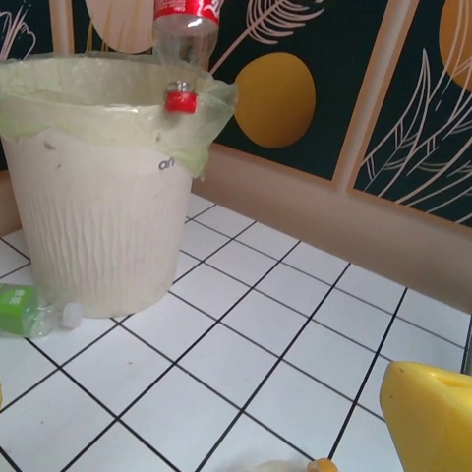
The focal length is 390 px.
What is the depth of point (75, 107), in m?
0.362
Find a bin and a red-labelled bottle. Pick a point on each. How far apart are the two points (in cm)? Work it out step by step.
Bin: pixel (102, 162), depth ≈ 39.8 cm
Red-labelled bottle: pixel (185, 24), depth ≈ 32.4 cm
Difference in the image plane ≈ 13.3 cm
Depth difference = 39.8 - 32.4 = 7.4 cm
Straight-line distance = √(difference in the image plane² + depth difference²) = √(13.3² + 7.4²) = 15.2 cm
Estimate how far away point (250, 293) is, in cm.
61.8
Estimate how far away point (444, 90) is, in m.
0.587
